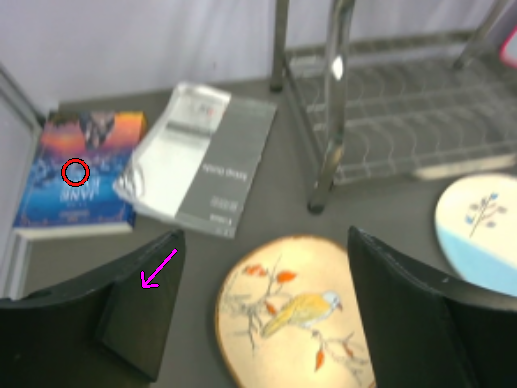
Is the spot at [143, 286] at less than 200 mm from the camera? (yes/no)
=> Yes
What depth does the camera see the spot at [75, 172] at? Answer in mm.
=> 460 mm
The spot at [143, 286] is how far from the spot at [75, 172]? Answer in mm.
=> 436 mm
